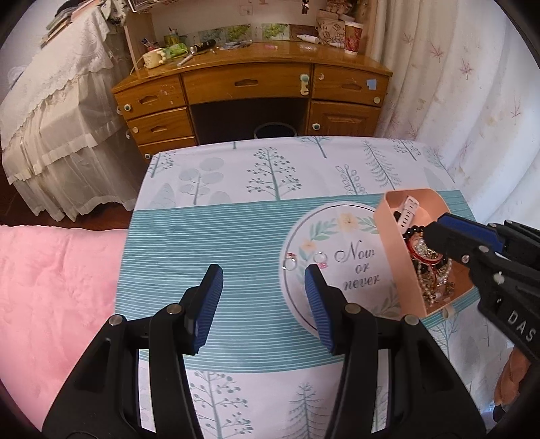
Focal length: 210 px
the surface at (x=217, y=113) z-depth ... 79.0 cm
closer: the surface at (x=390, y=98) or the surface at (x=374, y=242) ... the surface at (x=374, y=242)
the surface at (x=387, y=211) distance from lens ... 24.1 cm
the surface at (x=106, y=222) camera distance ... 103.9 cm
